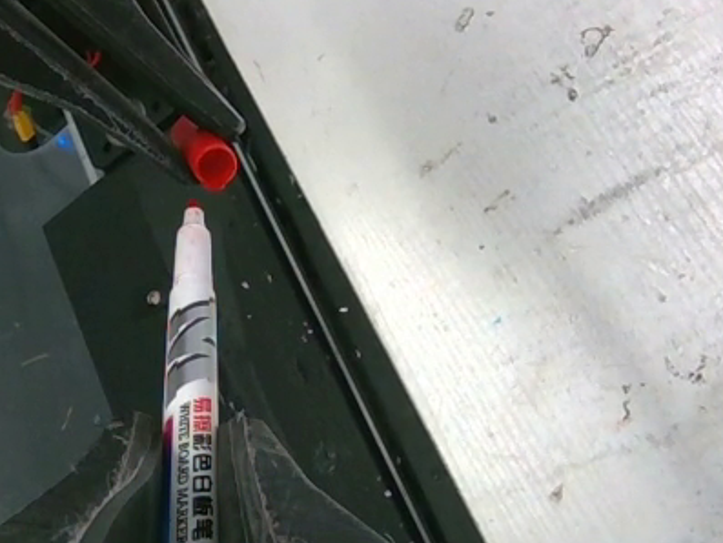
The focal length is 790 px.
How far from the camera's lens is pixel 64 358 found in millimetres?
456

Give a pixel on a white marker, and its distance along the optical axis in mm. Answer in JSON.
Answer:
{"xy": [192, 348], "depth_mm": 151}

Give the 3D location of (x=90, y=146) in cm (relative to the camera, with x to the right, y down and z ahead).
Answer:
(-16.5, -7.7, 46.9)

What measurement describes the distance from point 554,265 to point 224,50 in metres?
0.22

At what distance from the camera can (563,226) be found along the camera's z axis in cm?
36.4

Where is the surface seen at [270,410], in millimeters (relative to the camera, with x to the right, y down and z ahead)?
(-46, 71, 399)

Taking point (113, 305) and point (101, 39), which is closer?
point (101, 39)

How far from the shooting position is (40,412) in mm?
459

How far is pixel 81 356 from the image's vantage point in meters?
0.45

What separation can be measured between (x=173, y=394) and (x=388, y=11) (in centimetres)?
31.1

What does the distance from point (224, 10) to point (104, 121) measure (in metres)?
0.29

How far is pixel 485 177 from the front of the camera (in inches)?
14.97

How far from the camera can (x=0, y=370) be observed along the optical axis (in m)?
0.48

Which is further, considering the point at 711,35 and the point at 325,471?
the point at 325,471

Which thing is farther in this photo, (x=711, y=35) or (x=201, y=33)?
(x=201, y=33)

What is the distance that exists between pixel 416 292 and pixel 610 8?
14.6 centimetres

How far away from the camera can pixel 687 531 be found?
32.8cm

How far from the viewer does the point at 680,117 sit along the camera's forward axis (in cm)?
35.4
